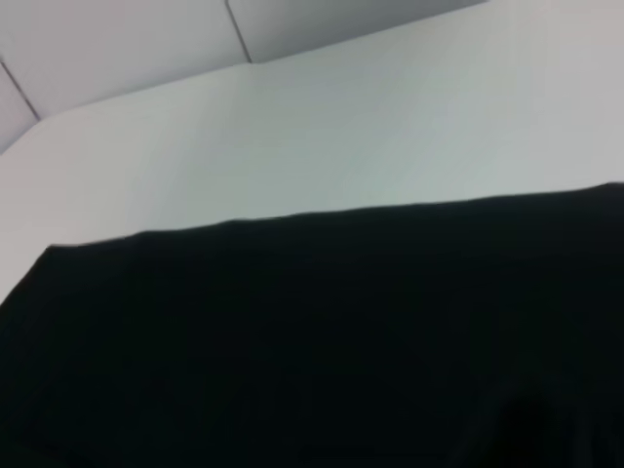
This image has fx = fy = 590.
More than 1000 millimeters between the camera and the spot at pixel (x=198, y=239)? no
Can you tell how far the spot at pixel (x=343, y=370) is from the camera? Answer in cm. 35.4 centimeters
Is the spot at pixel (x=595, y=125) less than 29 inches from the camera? yes
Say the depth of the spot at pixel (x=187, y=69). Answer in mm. 910 millimeters
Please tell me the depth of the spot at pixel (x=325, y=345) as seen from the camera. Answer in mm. 375 millimeters
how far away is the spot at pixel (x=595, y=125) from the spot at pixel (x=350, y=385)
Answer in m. 0.290 meters
